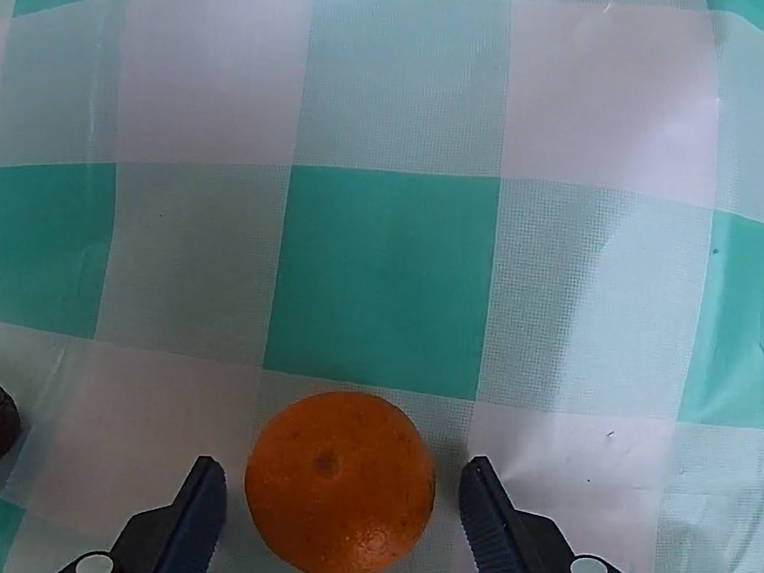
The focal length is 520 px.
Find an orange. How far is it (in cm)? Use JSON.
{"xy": [339, 486], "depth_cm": 9.6}
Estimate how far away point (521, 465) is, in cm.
12.1
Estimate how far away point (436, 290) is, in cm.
12.7
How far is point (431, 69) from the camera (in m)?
0.120
